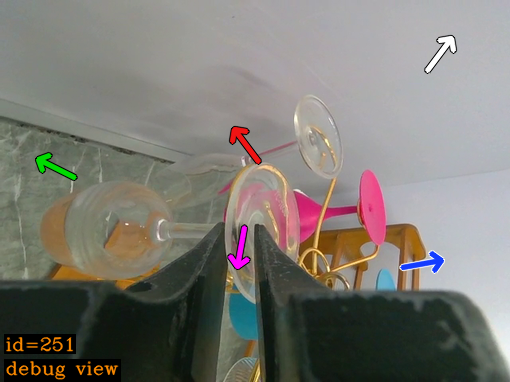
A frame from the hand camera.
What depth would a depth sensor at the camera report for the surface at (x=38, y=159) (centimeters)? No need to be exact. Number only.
38
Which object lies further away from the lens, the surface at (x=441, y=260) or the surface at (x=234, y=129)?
surface at (x=441, y=260)
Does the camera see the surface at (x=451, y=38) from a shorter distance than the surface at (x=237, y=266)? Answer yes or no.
no
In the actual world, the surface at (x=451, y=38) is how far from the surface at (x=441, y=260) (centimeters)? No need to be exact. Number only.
56
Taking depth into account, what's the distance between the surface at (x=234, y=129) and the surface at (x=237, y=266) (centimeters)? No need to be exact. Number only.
38
